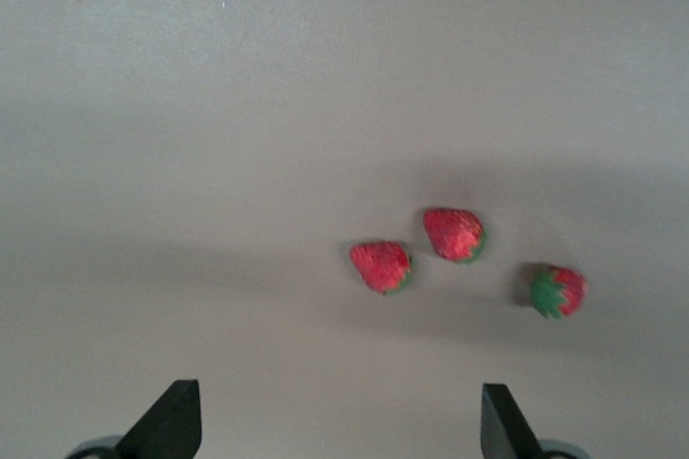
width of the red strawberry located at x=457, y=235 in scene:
3 centimeters
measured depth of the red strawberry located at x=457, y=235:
27 centimeters
